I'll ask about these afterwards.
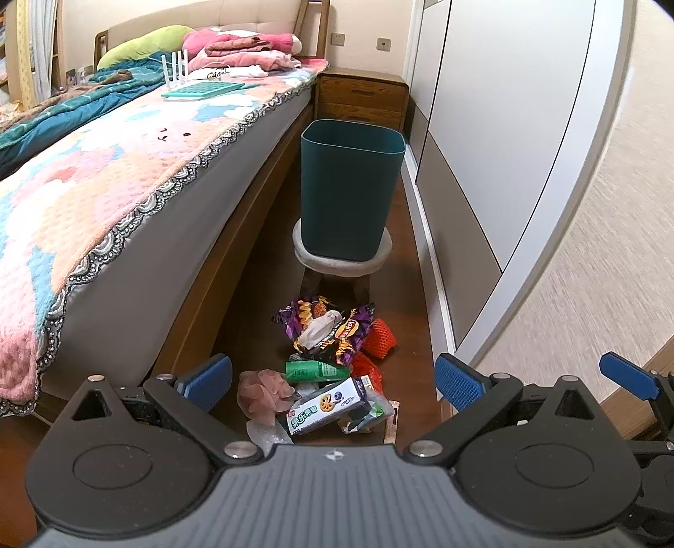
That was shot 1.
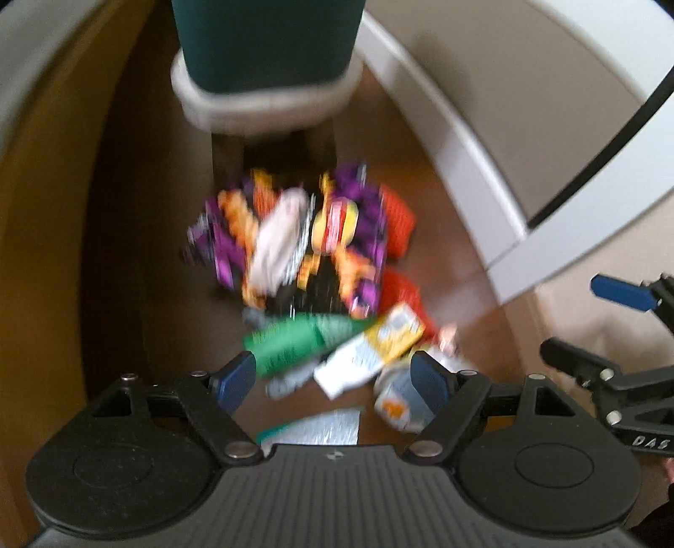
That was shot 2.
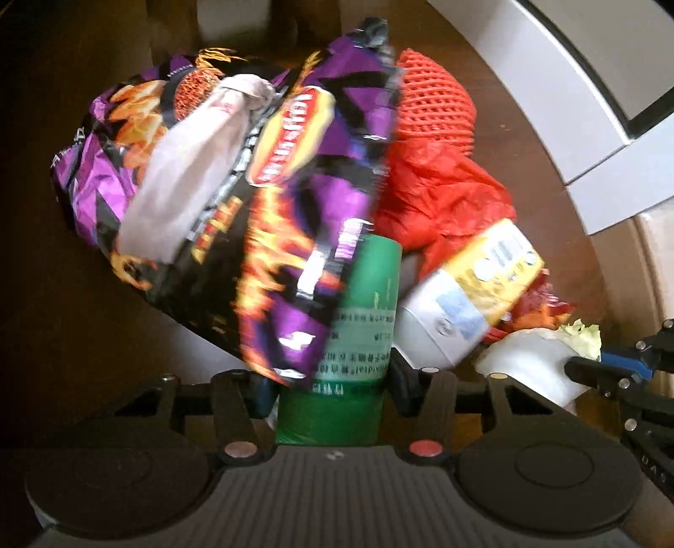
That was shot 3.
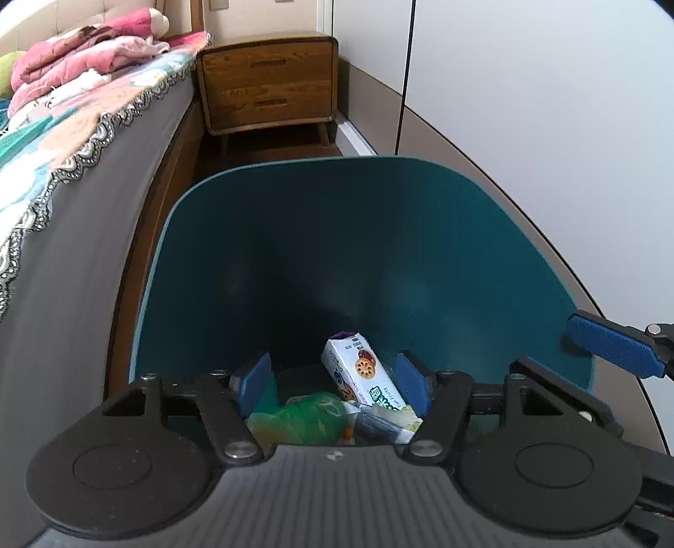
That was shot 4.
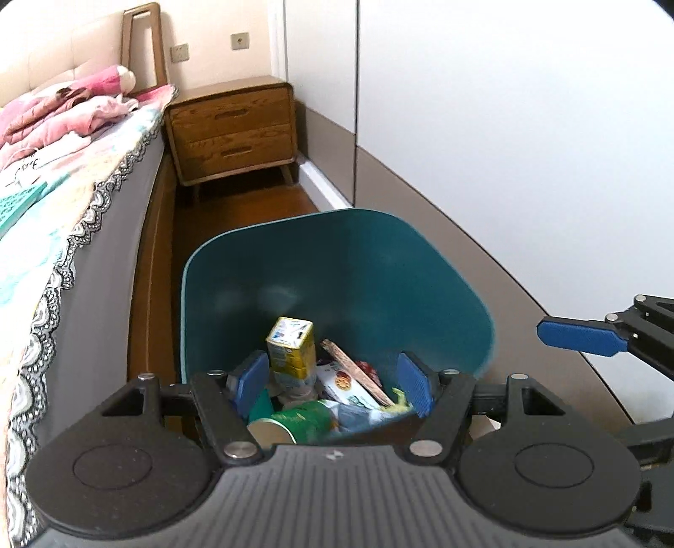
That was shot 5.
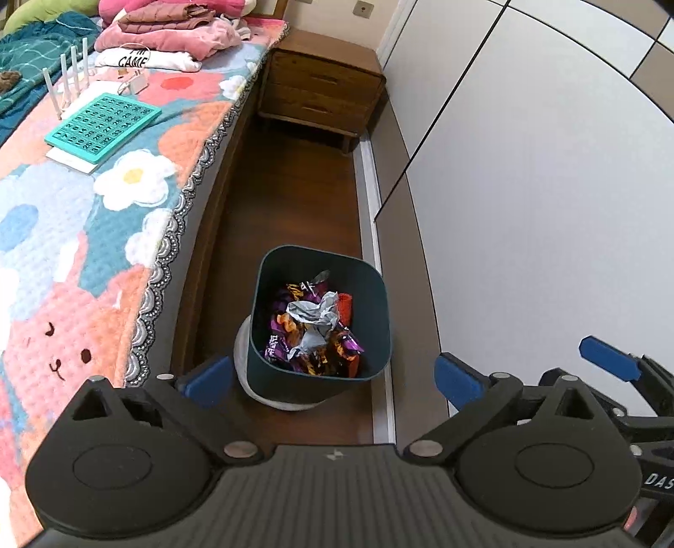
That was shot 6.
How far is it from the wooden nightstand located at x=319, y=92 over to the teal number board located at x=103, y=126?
0.912 m

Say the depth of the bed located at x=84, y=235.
0.371 m

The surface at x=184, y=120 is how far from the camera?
0.559 m

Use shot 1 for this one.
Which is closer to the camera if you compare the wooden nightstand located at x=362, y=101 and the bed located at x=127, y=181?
the bed

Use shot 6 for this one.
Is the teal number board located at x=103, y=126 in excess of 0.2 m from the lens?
yes

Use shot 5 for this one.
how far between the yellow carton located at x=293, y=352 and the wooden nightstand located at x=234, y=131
0.995 m

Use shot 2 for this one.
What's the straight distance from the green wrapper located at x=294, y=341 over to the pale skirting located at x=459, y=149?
0.387 m

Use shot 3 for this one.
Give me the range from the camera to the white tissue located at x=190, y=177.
0.147 m

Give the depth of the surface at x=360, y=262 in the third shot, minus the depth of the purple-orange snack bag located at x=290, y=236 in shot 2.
-0.252 m

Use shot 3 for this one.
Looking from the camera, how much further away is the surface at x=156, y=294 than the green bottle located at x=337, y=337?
0.039 m

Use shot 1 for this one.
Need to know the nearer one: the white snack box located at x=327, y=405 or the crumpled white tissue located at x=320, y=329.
the white snack box

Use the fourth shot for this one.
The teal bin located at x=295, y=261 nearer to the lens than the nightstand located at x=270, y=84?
yes

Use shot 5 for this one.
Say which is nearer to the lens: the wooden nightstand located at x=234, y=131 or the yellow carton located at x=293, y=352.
the yellow carton

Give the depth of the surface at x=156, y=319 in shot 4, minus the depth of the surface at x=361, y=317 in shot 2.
-0.169 m

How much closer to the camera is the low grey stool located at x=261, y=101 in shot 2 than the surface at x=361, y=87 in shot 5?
0.318 m

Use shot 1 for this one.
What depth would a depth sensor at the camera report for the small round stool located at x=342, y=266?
0.812 m

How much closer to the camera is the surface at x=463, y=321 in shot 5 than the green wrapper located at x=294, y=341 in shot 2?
0.079 m

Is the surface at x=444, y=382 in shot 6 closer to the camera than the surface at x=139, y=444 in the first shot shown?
no

